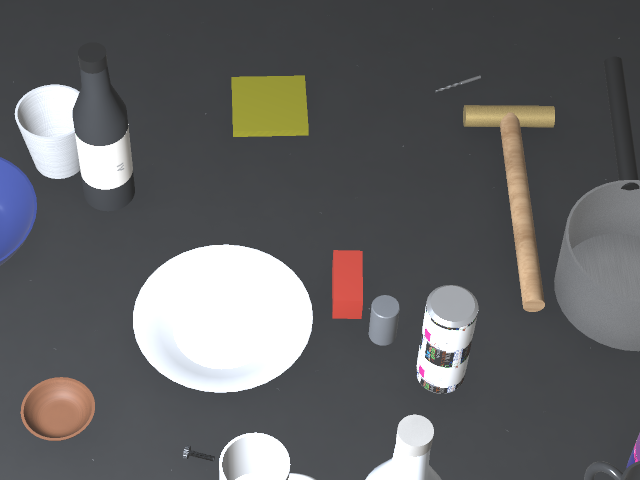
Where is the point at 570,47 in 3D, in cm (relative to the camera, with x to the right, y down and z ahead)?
(32.6, -25.0, 190.6)

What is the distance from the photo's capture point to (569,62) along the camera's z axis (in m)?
1.889

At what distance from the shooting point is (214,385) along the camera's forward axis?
5.084 ft

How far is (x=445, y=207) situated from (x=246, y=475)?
1.400 feet

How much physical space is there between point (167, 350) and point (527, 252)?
42.2 centimetres

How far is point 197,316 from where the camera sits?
1.622 m

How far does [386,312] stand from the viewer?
5.157ft

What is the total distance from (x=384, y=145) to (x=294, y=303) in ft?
0.896

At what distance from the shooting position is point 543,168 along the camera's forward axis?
1.777 meters

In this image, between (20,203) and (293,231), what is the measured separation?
0.315 metres

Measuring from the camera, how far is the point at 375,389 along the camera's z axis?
62.06 inches

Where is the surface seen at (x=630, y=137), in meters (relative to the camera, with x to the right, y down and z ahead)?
(0.355, -0.117, 1.673)

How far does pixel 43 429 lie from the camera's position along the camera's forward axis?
5.011 ft

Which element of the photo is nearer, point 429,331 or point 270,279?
point 429,331

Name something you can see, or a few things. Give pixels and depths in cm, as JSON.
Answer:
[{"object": "bottle", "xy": [102, 134], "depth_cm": 160.8}, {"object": "block", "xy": [347, 284], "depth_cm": 161.8}]

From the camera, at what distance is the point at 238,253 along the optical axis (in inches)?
65.19

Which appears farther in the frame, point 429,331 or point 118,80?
point 118,80

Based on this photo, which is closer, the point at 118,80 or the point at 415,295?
the point at 415,295
